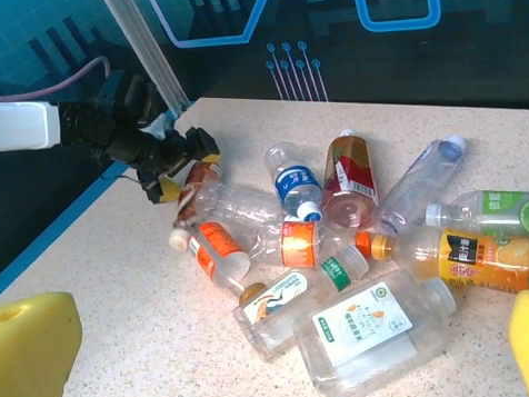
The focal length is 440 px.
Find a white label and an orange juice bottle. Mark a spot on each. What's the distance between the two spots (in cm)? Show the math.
White label: at (367, 318), depth ≈ 43.9 cm
Orange juice bottle: at (466, 258), depth ≈ 44.9 cm
Difference in the image plane ≈ 12.0 cm
Depth difference = 44.9 − 43.9 = 1.0 cm
Total distance = √(difference in the image plane² + depth difference²) = √(12.0² + 1.0²) = 12.0 cm
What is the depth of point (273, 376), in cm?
47.9
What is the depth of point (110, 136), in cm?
58.4
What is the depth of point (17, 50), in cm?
81.3
